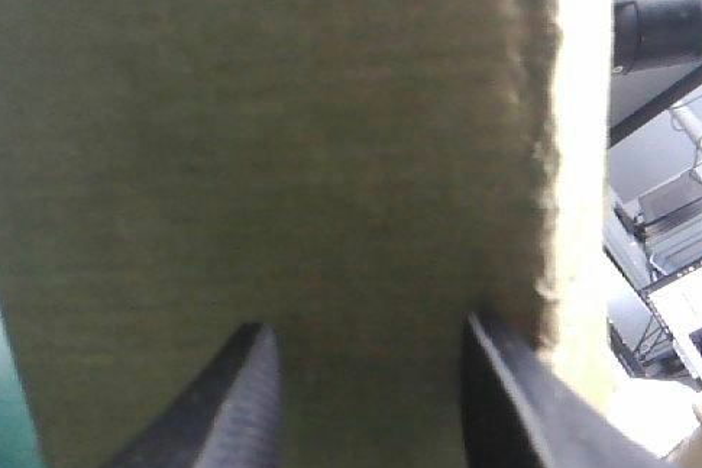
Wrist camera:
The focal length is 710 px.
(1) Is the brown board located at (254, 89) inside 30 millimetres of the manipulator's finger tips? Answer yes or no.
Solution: No
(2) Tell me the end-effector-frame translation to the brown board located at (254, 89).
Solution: 18 millimetres left, then 46 millimetres up, then 8 millimetres forward
